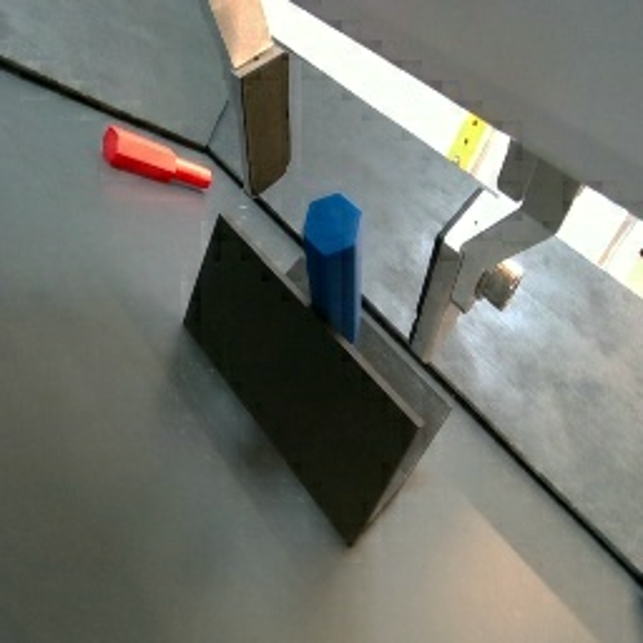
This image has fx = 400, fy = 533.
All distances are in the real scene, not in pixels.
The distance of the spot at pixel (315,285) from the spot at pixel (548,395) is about 29.6 centimetres.
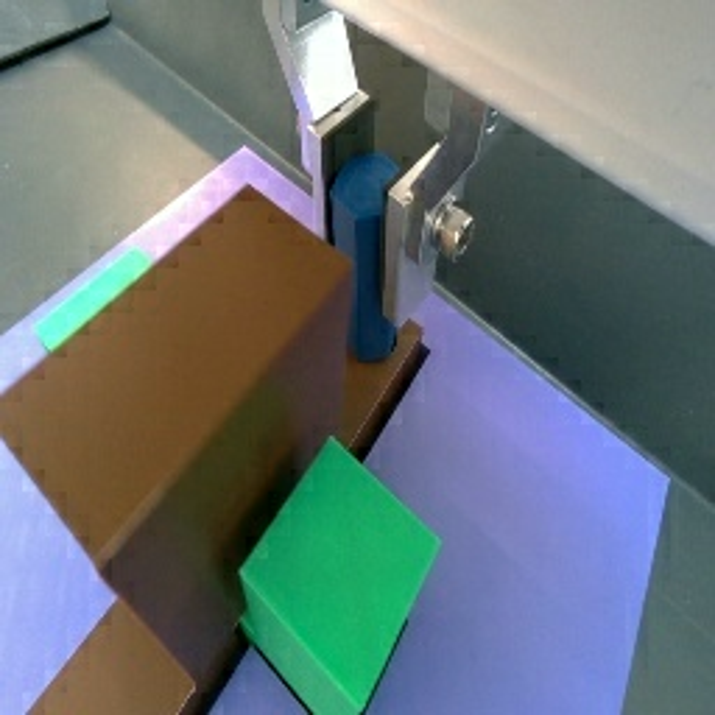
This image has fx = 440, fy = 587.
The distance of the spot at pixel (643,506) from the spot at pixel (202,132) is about 31.8 centimetres.
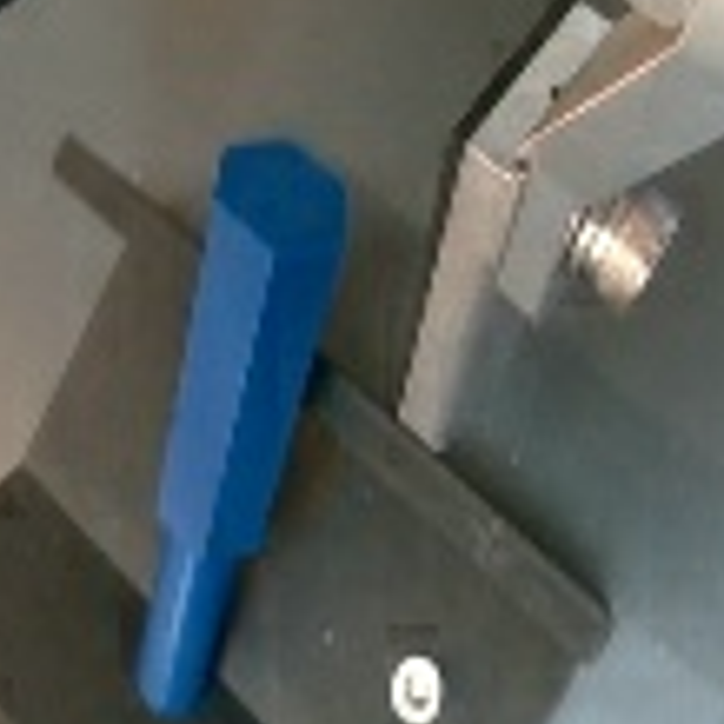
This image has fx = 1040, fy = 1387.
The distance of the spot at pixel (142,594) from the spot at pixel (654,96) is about 17.0 centimetres.
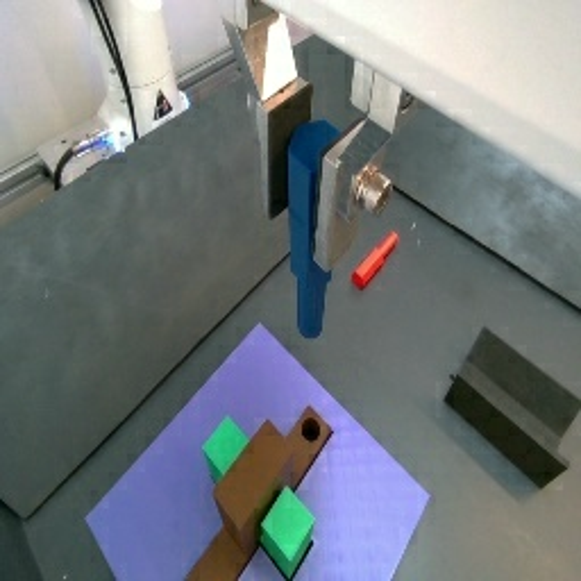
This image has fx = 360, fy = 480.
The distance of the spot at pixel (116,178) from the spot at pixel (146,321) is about 13.4 centimetres.
